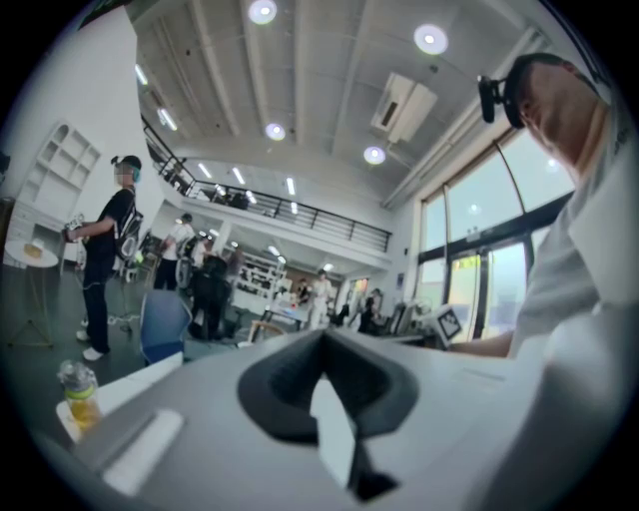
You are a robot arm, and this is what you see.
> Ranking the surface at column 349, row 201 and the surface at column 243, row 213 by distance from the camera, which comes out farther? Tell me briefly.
The surface at column 349, row 201 sits farther back.
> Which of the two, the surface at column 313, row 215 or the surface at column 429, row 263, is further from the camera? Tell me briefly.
I think the surface at column 313, row 215.
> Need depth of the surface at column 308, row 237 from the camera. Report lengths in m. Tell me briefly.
Its depth is about 4.22 meters.
